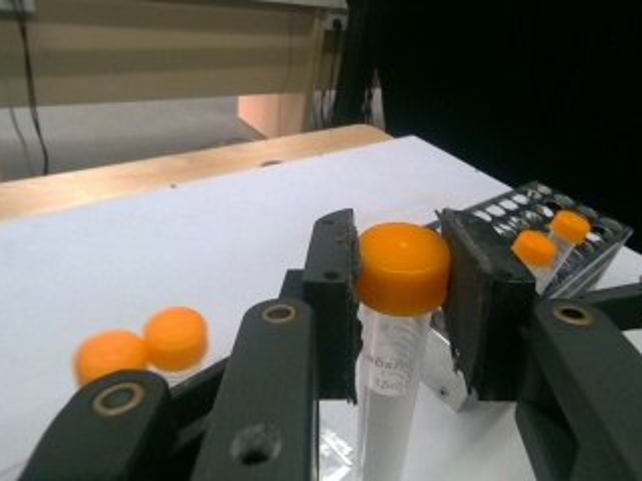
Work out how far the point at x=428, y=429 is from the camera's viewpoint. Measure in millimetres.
~269 millimetres
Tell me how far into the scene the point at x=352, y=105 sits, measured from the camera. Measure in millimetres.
~1584 millimetres
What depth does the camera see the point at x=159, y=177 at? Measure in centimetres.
~49.8 centimetres
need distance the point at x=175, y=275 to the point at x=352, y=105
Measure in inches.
~53.6 inches
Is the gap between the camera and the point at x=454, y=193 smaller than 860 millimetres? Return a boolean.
True
